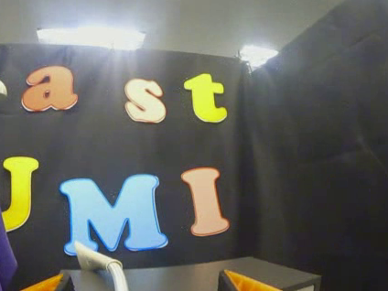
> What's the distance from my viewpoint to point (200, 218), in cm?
That's 107.8 cm.
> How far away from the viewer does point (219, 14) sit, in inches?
I'd say 112.9 in.
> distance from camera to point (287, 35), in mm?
Depth: 3323 mm.
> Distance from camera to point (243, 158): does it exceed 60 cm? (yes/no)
yes
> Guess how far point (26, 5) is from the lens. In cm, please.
Roughly 225.0 cm.
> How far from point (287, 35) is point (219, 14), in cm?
Roughly 98.9 cm.
